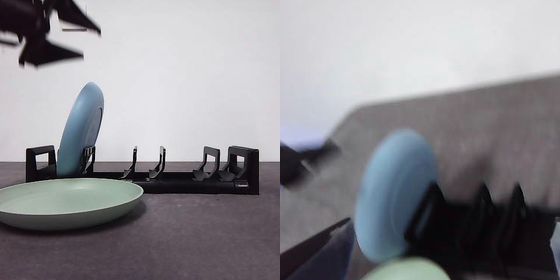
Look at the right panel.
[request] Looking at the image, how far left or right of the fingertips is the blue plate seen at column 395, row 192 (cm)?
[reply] 7.7 centimeters to the left
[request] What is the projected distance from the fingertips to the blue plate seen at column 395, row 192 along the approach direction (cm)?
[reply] approximately 28.9 centimeters
